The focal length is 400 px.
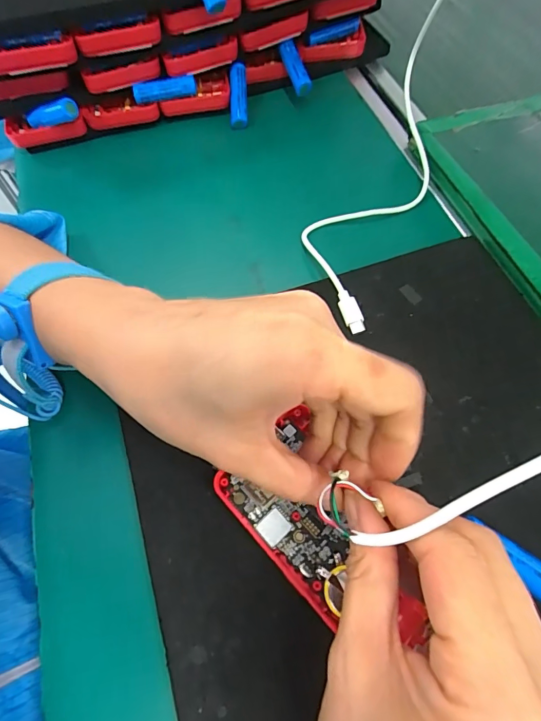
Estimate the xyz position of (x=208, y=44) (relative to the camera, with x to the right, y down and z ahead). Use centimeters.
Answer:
(-4.9, -25.0, 31.2)

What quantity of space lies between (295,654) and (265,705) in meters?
0.021

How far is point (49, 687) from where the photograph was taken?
18.1cm

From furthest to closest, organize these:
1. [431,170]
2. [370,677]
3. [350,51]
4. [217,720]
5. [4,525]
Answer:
[350,51], [431,170], [4,525], [217,720], [370,677]

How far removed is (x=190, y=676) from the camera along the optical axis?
17.1 centimetres

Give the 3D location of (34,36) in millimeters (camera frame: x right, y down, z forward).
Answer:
(-161, -221, 265)

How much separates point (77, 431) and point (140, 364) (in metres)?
0.133

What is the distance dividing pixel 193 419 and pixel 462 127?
0.317 m

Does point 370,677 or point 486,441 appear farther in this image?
point 486,441

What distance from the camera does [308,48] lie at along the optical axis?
0.356 meters

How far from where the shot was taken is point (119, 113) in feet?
1.087

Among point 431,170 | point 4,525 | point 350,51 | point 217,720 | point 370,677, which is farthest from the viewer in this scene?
point 350,51

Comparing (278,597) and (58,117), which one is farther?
(58,117)

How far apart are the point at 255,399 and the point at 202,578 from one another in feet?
0.364

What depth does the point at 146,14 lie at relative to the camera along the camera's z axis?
273mm

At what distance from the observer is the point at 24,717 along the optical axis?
0.215 meters

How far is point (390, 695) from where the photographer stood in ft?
0.358

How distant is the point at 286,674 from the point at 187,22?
404 mm

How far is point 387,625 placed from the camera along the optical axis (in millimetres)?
125

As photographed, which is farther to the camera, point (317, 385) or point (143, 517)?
point (143, 517)

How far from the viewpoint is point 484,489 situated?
0.119 m

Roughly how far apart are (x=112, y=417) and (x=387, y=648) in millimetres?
188

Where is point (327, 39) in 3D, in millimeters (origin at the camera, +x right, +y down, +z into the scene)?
(52, -294, 362)
